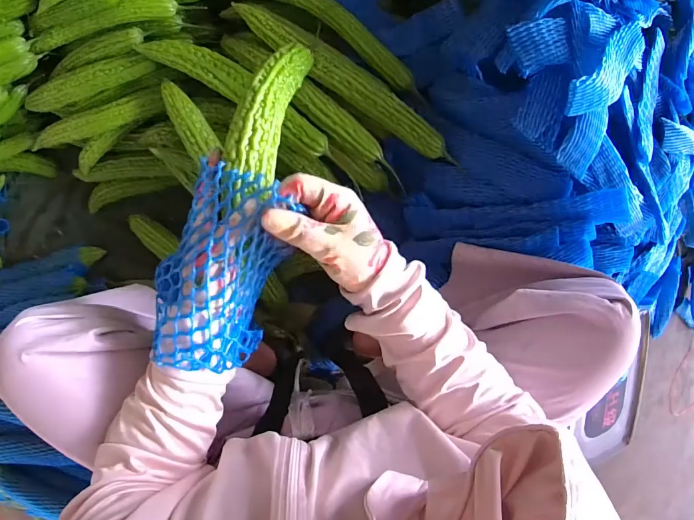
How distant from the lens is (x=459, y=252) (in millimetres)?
554

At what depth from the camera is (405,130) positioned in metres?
0.53

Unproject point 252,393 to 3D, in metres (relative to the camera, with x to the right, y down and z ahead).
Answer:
(-0.105, 0.161, 0.463)

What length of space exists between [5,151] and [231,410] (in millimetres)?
658

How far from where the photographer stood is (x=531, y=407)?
33.3 cm

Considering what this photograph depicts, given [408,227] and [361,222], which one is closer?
[361,222]

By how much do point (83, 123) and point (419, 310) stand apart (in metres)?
0.55

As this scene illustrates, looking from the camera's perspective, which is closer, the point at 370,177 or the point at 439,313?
the point at 439,313

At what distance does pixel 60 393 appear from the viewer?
29.4 cm

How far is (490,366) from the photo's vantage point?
35.0cm

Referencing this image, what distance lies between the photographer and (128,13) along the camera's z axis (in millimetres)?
450

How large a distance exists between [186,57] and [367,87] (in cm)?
25.4

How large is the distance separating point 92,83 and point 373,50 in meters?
0.43

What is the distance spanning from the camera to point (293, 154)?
1.829 ft

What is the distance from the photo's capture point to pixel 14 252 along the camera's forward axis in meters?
0.65

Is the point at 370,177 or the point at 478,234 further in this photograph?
the point at 370,177

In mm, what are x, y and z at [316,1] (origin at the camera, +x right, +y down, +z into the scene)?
(-24, -373, 511)

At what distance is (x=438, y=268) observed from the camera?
597mm

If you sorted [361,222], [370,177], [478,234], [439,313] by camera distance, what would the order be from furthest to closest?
[370,177]
[478,234]
[439,313]
[361,222]

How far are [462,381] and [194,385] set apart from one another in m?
0.23

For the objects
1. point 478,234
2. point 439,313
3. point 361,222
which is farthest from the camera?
point 478,234

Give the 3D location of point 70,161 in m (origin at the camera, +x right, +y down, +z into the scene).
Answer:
(-0.525, -0.184, 0.637)

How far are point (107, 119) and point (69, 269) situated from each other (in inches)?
11.36
